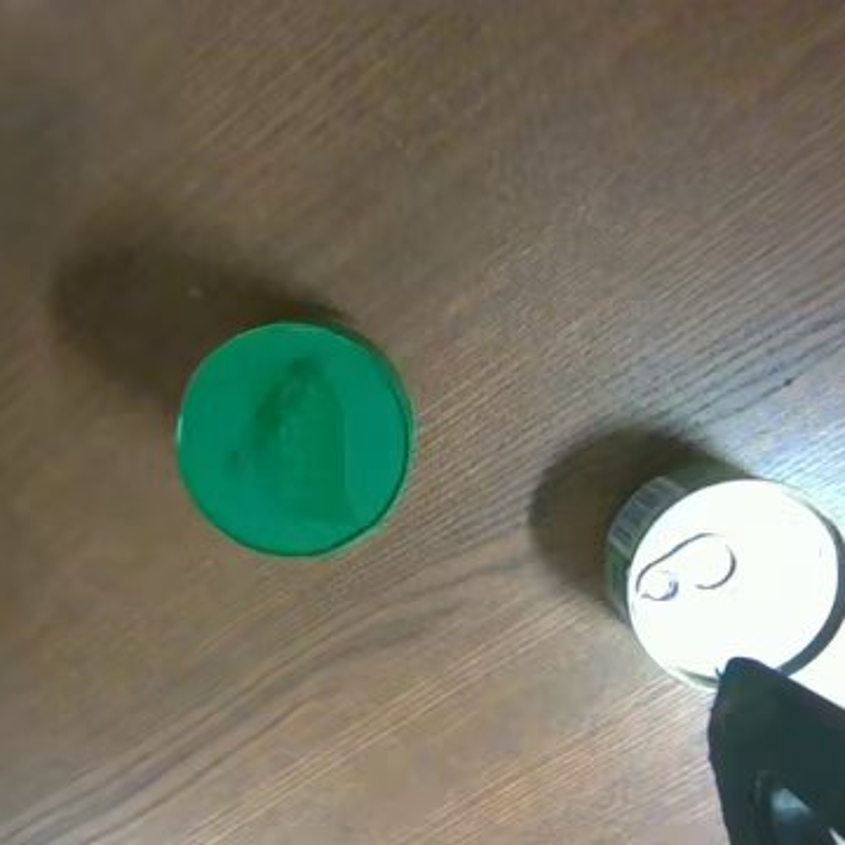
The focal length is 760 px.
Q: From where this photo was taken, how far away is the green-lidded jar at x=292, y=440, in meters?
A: Somewhere near 0.209 m.
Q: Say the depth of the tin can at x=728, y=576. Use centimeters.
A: It's about 25.9 cm away.
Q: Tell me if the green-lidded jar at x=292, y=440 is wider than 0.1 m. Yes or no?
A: No.
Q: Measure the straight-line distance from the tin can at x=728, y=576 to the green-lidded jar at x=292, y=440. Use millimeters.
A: ~162 mm
